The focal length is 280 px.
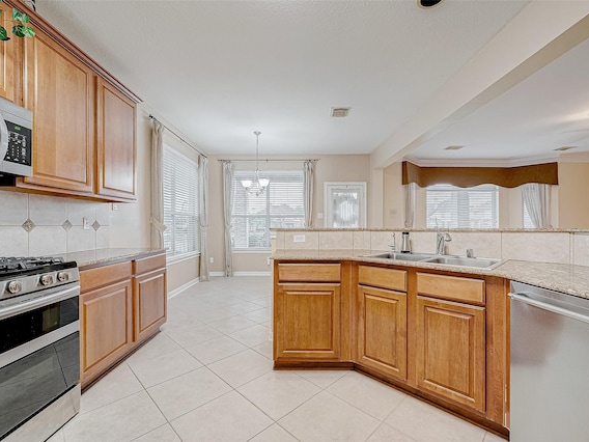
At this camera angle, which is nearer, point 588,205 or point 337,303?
point 337,303

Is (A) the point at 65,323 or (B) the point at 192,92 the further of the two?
(B) the point at 192,92

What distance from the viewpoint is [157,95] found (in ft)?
11.1

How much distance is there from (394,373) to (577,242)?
1.49 m

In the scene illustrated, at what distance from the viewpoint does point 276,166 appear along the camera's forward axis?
633 centimetres

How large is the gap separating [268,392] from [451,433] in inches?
45.5

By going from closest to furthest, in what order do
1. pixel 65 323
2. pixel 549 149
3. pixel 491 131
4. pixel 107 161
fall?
pixel 65 323, pixel 107 161, pixel 491 131, pixel 549 149

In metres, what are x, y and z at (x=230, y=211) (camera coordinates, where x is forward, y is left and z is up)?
(6.14, 1.41, 0.22)

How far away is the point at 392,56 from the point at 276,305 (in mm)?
2443

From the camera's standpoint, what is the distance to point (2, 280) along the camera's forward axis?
1325 millimetres

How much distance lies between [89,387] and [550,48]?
12.7ft

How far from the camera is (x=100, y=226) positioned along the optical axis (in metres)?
2.88

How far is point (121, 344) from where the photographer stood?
233 cm

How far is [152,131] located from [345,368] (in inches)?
146

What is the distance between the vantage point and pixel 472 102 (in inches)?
102

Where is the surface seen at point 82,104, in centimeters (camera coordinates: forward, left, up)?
(224, 170, 94)

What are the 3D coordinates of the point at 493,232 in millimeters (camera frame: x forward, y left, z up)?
(2159, -1558, -92)

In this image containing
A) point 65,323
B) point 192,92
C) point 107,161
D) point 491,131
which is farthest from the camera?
point 491,131

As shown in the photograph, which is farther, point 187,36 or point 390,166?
point 390,166

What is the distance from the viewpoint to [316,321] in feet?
7.32

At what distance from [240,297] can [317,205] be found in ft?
9.22

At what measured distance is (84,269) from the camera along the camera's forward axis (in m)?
1.93

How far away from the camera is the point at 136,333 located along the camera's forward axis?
2.52 metres
